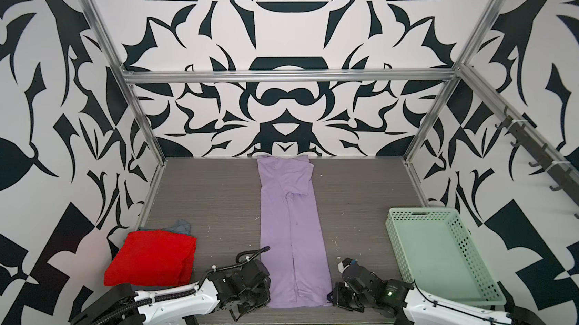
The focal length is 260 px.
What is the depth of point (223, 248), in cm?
95.0
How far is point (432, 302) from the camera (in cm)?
54.9
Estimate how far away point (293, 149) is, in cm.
124.7
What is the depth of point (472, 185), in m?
0.88
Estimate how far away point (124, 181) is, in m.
1.00
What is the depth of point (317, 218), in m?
1.01
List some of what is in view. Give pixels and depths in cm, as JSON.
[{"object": "aluminium frame crossbar", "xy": [438, 74], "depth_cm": 98.2}]
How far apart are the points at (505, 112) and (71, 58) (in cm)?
119.5
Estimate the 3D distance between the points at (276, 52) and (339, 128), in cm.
42.9
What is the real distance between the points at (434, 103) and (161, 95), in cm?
108.3
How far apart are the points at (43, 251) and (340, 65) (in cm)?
104.6
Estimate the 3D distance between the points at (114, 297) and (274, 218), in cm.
63.2
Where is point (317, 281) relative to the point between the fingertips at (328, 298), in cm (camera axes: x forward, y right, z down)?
3.4, -3.0, -4.3
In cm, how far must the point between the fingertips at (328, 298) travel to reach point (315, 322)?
8.5
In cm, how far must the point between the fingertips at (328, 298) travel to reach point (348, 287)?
10.6
